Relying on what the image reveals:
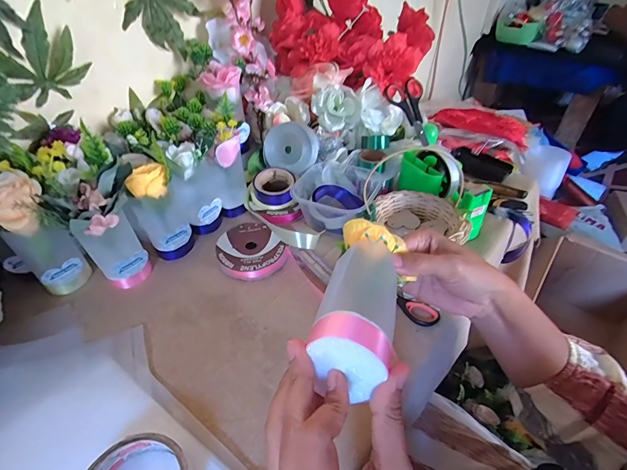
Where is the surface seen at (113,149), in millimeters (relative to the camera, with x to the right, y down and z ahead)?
(-261, -112, 455)

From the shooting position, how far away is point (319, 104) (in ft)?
1.84

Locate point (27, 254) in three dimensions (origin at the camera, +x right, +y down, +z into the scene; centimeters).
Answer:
(-32.9, 2.2, 40.2)

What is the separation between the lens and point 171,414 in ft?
1.07

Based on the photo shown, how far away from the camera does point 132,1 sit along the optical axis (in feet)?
1.50

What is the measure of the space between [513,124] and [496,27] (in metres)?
0.86

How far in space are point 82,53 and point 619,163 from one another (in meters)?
2.18

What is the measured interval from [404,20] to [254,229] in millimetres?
434

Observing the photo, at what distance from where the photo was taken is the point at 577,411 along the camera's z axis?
30.8 cm

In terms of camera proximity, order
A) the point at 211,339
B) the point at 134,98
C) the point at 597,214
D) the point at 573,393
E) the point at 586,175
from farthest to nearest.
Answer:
the point at 586,175 > the point at 597,214 > the point at 134,98 > the point at 211,339 > the point at 573,393

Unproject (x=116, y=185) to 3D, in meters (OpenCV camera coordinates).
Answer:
(-0.226, -0.057, 0.400)

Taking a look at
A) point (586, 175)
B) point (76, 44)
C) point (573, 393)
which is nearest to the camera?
point (573, 393)

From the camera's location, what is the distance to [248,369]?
1.187 ft

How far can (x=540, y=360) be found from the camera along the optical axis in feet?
1.06

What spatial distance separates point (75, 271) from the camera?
0.43 meters

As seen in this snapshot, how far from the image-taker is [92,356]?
0.37 metres

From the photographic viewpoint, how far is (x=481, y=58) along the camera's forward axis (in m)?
1.53

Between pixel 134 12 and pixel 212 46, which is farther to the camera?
pixel 212 46

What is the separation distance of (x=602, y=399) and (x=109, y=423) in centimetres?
44.3

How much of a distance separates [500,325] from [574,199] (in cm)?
147.0

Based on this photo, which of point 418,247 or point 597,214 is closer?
point 418,247

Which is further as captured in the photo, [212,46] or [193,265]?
[212,46]

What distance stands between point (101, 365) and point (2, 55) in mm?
358
